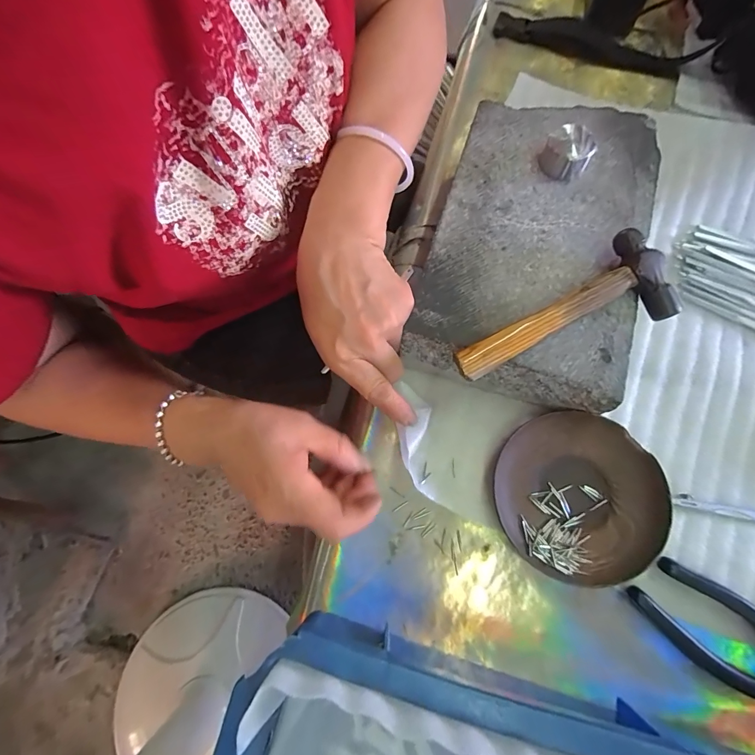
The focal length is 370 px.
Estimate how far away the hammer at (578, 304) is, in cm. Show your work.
Edge pixels: (455, 356), (672, 286)
True span across the line of sight ~ 14.8 cm
Span in the image = sqrt((672 - 455)**2 + (356 - 286)**2) = 228 px
Distance from the camera = focal length * true span / span in the image = 370 * 14.8 / 228 = 24.0 cm
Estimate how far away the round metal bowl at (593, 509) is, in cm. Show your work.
Edge pixels: (492, 496), (671, 497)
True span across the line of sight ~ 12.8 cm
Span in the image = sqrt((671 - 492)**2 + (497 - 496)**2) = 179 px
Distance from the camera = focal length * true span / span in the image = 370 * 12.8 / 179 = 26.5 cm
